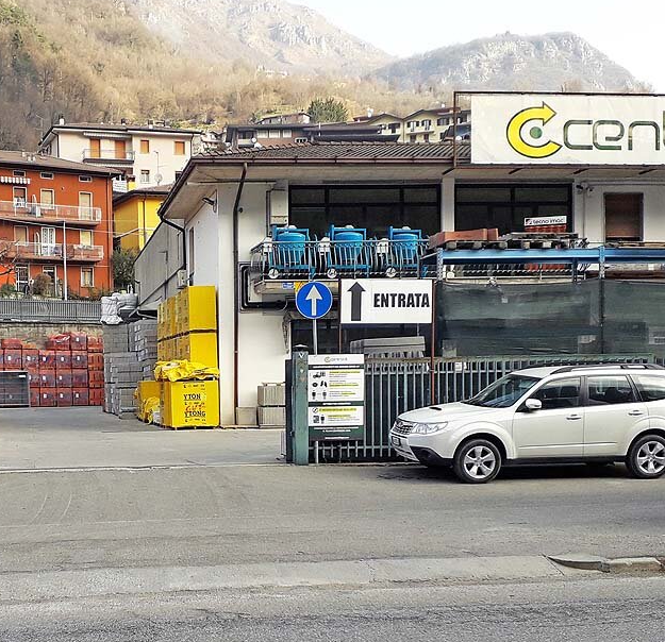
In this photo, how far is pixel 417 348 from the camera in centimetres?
1817

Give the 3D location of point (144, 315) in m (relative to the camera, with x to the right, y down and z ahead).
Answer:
(-7.63, -0.24, 42.58)

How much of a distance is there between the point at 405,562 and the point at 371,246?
17785 mm

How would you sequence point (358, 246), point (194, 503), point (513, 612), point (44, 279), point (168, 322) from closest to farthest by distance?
point (513, 612), point (194, 503), point (358, 246), point (168, 322), point (44, 279)

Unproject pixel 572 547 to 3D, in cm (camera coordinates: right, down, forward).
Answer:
(217, 205, 946)

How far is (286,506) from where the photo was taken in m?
12.3

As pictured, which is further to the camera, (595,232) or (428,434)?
(595,232)

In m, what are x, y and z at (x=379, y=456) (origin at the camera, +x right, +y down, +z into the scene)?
(0.74, 2.13, 16.48)

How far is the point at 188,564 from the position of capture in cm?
891

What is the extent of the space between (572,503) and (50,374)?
38440 mm

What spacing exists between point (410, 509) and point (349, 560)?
3.03 metres

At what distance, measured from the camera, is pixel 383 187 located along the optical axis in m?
28.2

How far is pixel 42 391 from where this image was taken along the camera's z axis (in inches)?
1868

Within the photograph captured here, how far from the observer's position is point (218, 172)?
1036 inches

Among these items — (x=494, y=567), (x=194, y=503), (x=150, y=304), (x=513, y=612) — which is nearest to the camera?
(x=513, y=612)

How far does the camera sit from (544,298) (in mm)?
17539

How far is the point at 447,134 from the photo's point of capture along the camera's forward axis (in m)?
43.4

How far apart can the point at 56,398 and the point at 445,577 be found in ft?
136

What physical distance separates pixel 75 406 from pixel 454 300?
3269cm

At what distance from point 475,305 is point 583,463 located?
3.66 m

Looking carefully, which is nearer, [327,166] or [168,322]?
[327,166]

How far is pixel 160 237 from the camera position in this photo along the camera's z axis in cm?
4233

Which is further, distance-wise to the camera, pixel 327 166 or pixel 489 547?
pixel 327 166
